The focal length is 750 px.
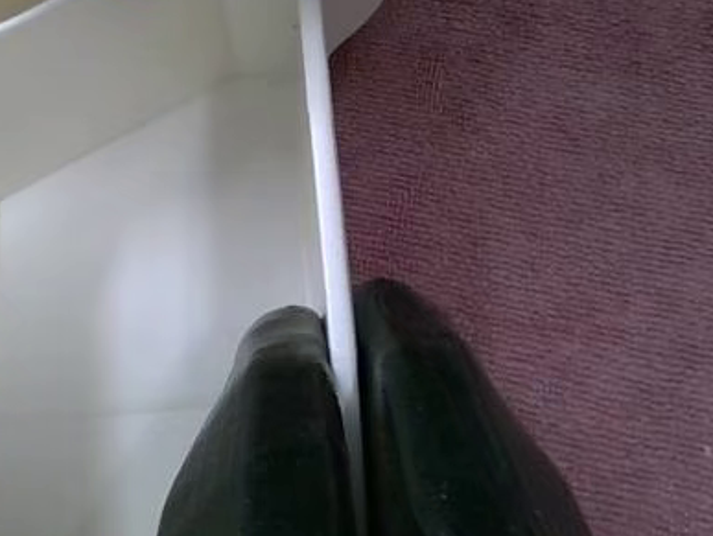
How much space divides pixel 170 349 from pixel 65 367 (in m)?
0.022

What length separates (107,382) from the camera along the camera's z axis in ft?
0.478

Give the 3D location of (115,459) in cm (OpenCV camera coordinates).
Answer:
(-4.6, 3.7, 14.1)

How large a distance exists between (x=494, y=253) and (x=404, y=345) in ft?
0.319

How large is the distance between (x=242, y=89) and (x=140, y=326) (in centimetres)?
5.7

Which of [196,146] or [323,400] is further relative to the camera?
[196,146]

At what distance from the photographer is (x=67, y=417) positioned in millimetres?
144

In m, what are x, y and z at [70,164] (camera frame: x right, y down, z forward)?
(-0.065, -0.023, 0.164)

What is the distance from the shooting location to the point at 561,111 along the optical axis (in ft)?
0.592

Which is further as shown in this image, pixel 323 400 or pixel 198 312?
pixel 198 312

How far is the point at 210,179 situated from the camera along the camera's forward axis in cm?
16.0

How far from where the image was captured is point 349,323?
0.080 metres

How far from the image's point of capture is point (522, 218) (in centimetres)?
17.2

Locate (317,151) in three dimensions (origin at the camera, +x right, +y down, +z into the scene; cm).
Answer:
(-0.5, -1.4, 8.8)

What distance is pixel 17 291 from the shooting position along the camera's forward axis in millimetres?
154

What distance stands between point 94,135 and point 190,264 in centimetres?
3.7

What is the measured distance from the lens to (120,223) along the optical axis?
158mm

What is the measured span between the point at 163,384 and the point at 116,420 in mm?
11

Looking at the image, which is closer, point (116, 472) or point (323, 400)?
point (323, 400)

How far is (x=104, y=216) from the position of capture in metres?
0.159
